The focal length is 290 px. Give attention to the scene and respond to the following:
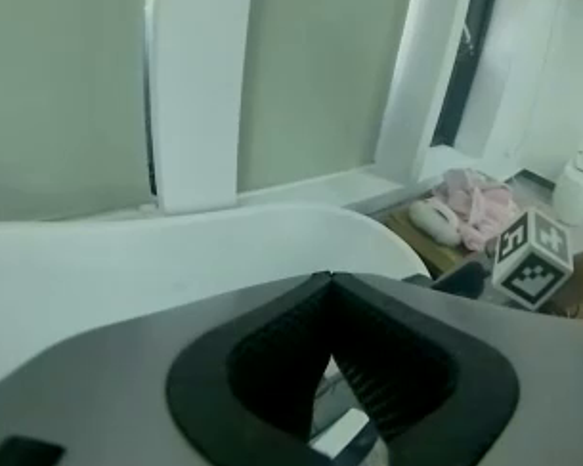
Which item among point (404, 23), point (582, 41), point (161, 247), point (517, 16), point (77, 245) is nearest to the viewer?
point (77, 245)

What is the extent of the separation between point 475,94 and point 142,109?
2124mm

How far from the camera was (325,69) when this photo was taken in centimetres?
94.6

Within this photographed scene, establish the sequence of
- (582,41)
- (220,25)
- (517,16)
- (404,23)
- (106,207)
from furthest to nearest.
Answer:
(582,41), (517,16), (404,23), (106,207), (220,25)

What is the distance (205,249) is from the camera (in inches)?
33.02

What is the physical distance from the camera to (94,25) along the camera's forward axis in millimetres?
527

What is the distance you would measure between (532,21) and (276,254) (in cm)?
232.2

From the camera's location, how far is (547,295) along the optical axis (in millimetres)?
257

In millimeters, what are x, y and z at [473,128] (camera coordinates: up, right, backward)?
(715, 1371, -1814)

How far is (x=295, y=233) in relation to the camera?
0.95 m

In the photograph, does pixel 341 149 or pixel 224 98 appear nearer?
pixel 224 98

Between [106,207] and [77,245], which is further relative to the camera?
[106,207]

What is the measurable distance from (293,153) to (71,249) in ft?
2.65

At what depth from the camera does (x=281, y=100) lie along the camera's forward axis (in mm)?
939

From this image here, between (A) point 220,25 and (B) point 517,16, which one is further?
(B) point 517,16

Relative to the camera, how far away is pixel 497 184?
0.88m

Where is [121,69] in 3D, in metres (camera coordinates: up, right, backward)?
(0.394, -0.467, -0.632)

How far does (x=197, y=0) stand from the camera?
1.570 feet

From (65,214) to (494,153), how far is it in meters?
2.73

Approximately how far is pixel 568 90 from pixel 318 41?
3254 mm

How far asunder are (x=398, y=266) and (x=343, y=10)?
2.974ft

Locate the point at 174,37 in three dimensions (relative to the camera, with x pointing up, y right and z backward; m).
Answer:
(0.402, -0.270, -0.512)

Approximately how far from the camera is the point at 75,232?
2.082 feet
